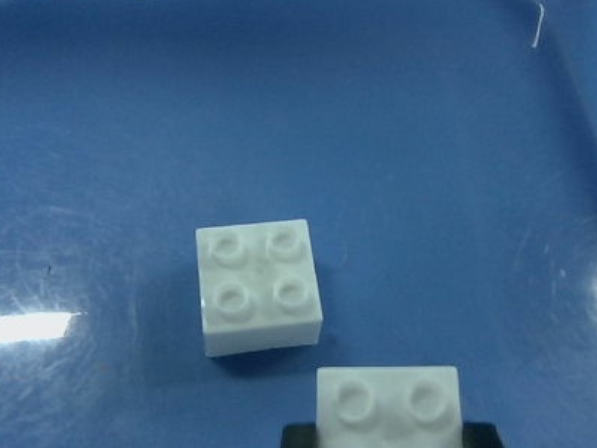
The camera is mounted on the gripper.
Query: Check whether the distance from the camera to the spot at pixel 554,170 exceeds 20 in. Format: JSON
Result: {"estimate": false}
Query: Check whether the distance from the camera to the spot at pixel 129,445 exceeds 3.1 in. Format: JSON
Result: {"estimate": true}
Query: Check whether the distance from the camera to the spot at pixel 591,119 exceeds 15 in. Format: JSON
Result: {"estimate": false}
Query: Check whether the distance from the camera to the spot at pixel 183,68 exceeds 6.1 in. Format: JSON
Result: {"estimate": true}
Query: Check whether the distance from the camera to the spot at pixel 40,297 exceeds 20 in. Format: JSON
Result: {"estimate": false}
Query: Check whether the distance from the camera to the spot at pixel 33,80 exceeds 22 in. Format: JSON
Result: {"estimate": false}
